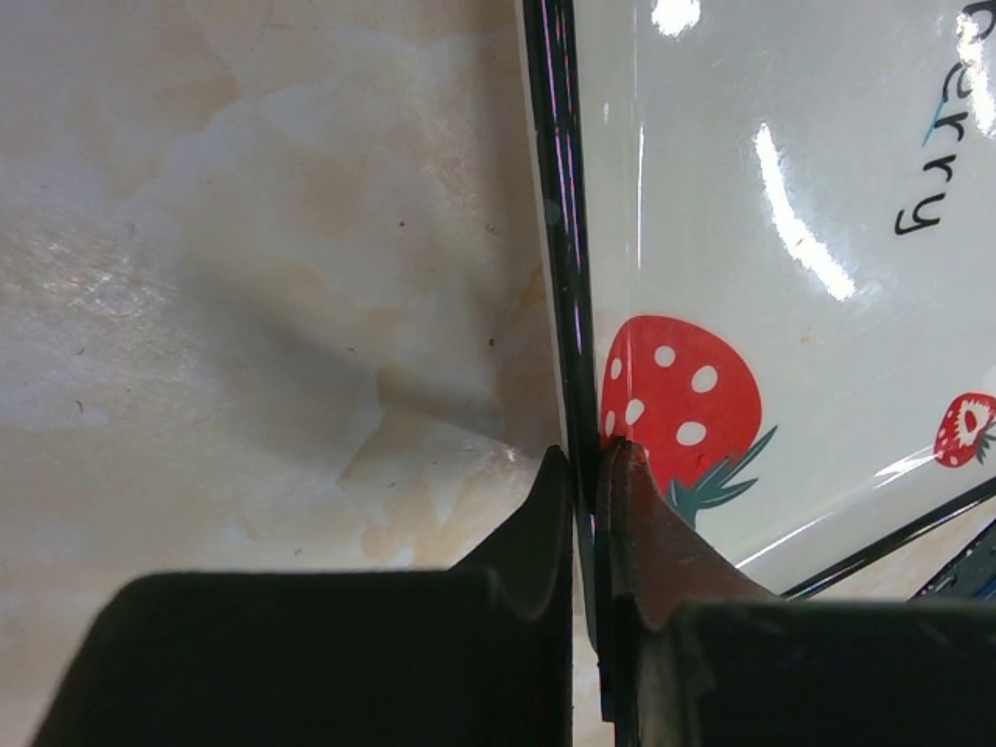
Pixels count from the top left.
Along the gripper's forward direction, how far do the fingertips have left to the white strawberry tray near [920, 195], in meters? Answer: 0.055 meters
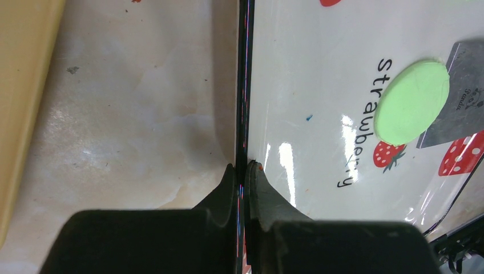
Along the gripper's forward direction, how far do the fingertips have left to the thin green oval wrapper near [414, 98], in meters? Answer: 0.055 meters
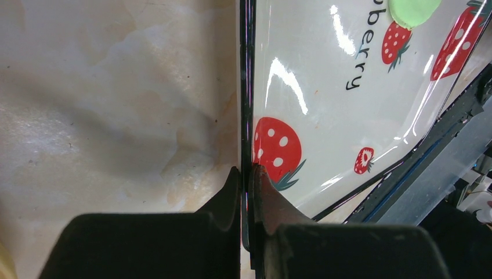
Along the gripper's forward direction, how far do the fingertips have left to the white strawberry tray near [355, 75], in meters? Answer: 0.064 meters
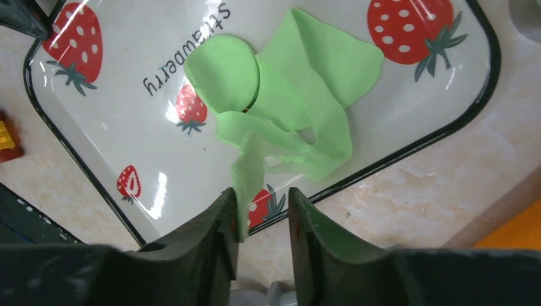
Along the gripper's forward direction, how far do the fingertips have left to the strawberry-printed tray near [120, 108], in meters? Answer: 0.130 meters
